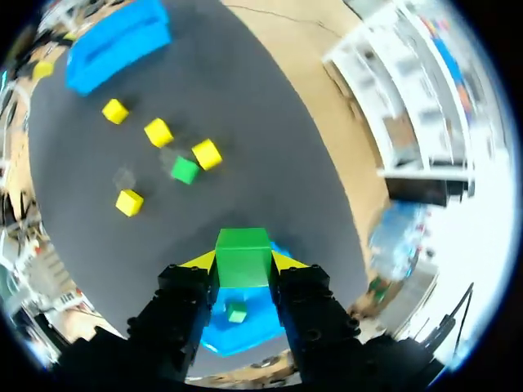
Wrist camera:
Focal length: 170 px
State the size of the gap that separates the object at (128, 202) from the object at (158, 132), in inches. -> 3.2 inches.
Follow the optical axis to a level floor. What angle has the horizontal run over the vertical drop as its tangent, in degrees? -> 15 degrees.
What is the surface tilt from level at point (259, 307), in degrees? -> 2 degrees.
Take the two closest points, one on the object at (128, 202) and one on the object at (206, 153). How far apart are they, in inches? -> 4.4 inches.
